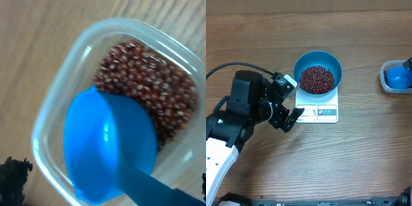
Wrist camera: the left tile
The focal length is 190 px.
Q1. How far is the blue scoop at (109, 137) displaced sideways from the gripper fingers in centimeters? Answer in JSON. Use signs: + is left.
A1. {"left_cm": 0.9}

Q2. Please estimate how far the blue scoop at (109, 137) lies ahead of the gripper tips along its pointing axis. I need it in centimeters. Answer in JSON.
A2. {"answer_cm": 8.1}

